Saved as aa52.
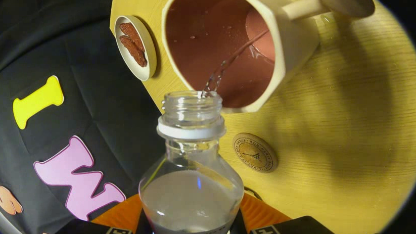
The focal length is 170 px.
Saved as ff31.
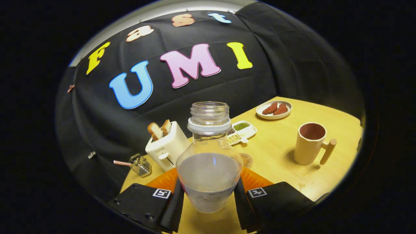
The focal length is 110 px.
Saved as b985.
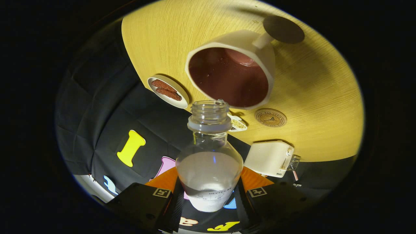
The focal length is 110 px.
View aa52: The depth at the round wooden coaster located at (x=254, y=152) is 0.308 metres.
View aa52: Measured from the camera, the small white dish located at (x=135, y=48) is 0.362 metres away.
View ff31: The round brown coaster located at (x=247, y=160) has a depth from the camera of 0.297 metres.
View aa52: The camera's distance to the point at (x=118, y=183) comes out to 0.531 metres.
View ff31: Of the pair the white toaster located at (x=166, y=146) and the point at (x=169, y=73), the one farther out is the point at (x=169, y=73).
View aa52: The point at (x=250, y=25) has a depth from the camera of 0.154 metres.
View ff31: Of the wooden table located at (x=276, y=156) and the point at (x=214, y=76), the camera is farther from the point at (x=214, y=76).
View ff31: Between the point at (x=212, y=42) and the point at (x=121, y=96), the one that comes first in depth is the point at (x=121, y=96).
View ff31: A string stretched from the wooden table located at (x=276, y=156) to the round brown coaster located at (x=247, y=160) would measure 0.094 metres.
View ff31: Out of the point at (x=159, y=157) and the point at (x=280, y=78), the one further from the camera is the point at (x=280, y=78).
